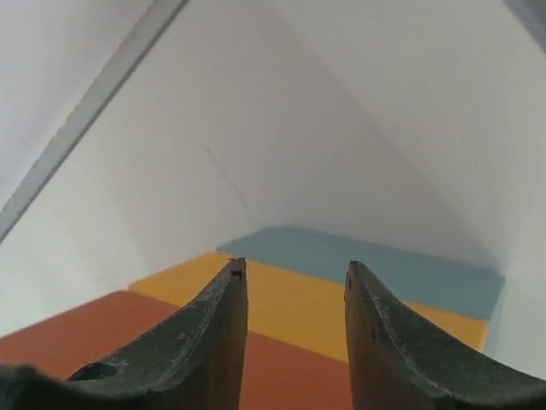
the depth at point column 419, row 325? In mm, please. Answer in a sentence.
Looking through the camera, point column 419, row 325 is about 94 mm away.
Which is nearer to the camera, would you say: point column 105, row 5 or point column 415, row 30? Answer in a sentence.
Between point column 415, row 30 and point column 105, row 5, the nearer to the camera turns out to be point column 415, row 30.
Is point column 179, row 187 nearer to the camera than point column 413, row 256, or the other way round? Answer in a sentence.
For point column 413, row 256 versus point column 179, row 187, closer to the camera is point column 413, row 256.
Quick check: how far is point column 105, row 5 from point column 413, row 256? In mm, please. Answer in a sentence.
The estimated distance from point column 413, row 256 to point column 105, row 5 is 287 mm.
